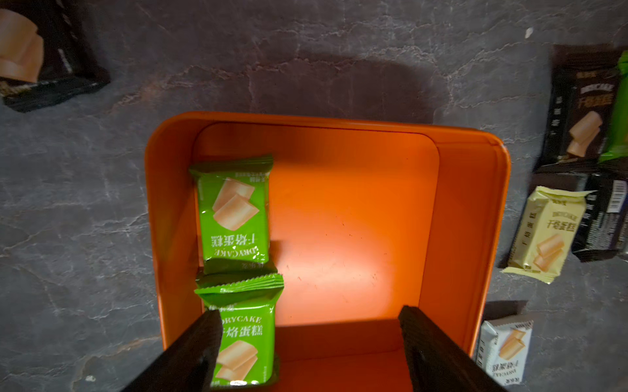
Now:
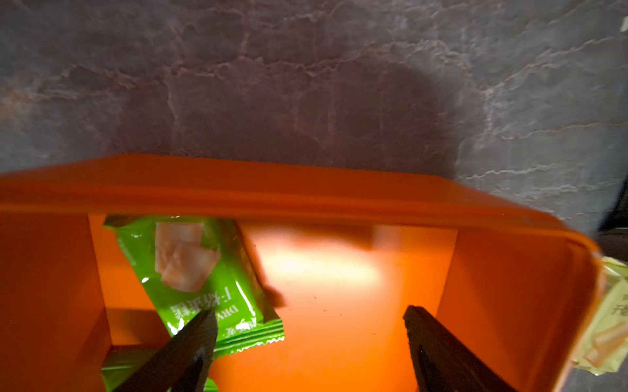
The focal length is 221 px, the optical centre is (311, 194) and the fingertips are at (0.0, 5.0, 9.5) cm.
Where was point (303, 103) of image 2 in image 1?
[333, 87]
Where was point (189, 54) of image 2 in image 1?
[263, 57]
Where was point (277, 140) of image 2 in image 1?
[317, 112]
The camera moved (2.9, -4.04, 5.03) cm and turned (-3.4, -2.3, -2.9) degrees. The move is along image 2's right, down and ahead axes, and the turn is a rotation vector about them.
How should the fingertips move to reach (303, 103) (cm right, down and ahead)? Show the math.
Match in image 1: (333, 87)
Lens distortion: small
Without the rotation = (333, 87) rotated by (3.4, 2.3, 2.9) degrees = (349, 71)
Disparity in x = 349 - 303 = 46 px
Pixels from centre = 349 - 311 = 38 px
Depth = (focal length * move right - pixels from centre * move ahead) / disparity = (221 * 2.9 - 38 * 5.03) / 46 = (640.9 - 191.14) / 46 = 449.76 / 46 = 9.8 cm
Right of the camera ≈ -0.4 cm
Down from the camera ≈ -3.8 cm
From the fingertips = (right, down, depth) - fingertips = (-0.4, -3.8, 9.8) - (0.0, 5.0, 9.5) = (-0.4, -8.8, 0.3) cm
Between the fingers? no
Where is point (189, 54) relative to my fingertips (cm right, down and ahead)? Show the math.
Match in image 1: (263, 57)
Lens distortion: small
Without the rotation = (263, 57) rotated by (3.4, 2.3, 2.9) degrees = (278, 37)
Disparity in x = 278 - 189 = 89 px
Pixels from centre = 278 - 311 = -33 px
Depth = (focal length * move right - pixels from centre * move ahead) / disparity = (221 * 2.9 - (-33) * 5.03) / 89 = (640.9 - (-165.99)) / 89 = 806.89 / 89 = 9.1 cm
Right of the camera ≈ -5.0 cm
Down from the camera ≈ -5.4 cm
From the fingertips = (right, down, depth) - fingertips = (-5.0, -5.4, 9.1) - (0.0, 5.0, 9.5) = (-5.0, -10.4, -0.4) cm
Between the fingers? no
